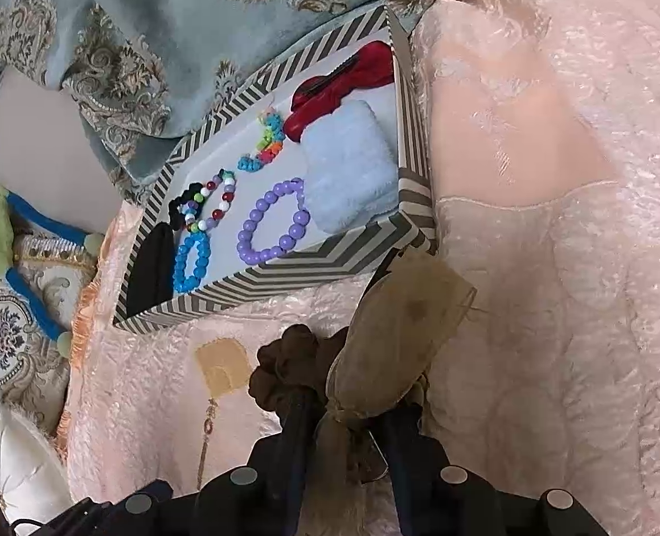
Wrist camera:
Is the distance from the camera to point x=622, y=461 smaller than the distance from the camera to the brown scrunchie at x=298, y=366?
Yes

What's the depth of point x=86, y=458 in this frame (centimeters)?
Around 30.1 centimeters

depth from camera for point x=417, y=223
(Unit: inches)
Around 5.2 inches

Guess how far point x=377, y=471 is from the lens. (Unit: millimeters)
Around 103 millimeters

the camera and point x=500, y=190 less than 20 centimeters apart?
Yes

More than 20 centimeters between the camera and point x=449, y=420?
No

